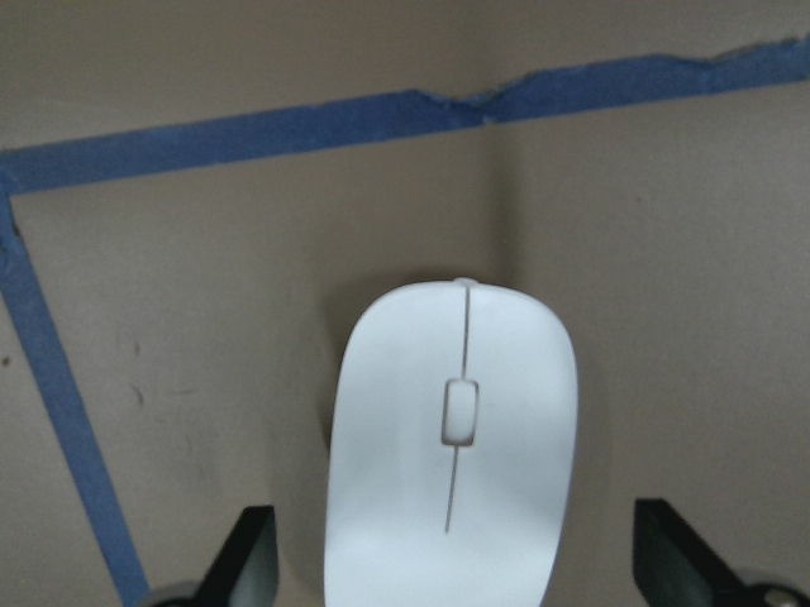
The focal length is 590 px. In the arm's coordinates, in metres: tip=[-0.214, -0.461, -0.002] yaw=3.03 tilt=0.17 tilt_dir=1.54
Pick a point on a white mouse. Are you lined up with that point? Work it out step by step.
White mouse: pixel (453, 430)
Where the gripper would land: (450, 515)
Gap right in the picture ≈ 0.000 m
Gap up in the picture ≈ 0.034 m
Picture right, in the arm's axes = (cos(yaw), sin(yaw)) = (cos(3.03), sin(3.03)) = (-0.994, 0.111)
Picture up, in the arm's axes = (-sin(yaw), cos(yaw)) = (-0.111, -0.994)
Move = gap right × picture right + gap up × picture up = 0.000 × (-0.994, 0.111) + 0.034 × (-0.111, -0.994) = (-0.004, -0.034) m
New position = tip + move = (-0.214, -0.461) + (-0.004, -0.034) = (-0.218, -0.495) m
Distance to move = √((-0.004)² + (-0.034)²) = 0.034 m
Lined up (within 0.02 m)? 0.034 ≥ 0.02, so no
